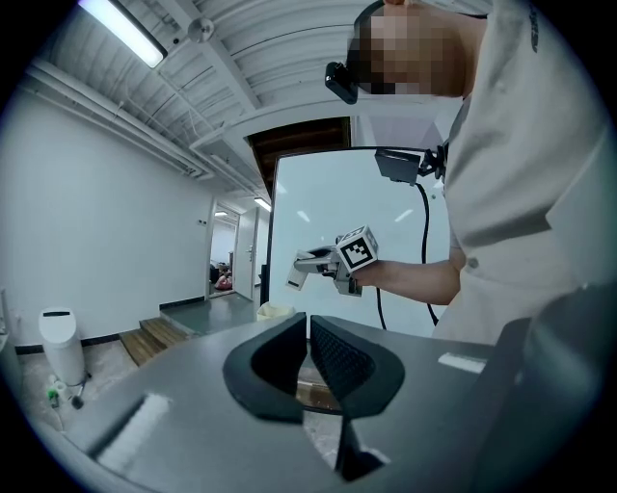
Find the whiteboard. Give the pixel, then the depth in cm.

(317, 217), 61.6 cm

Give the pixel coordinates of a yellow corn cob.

Yellow corn cob not visible.

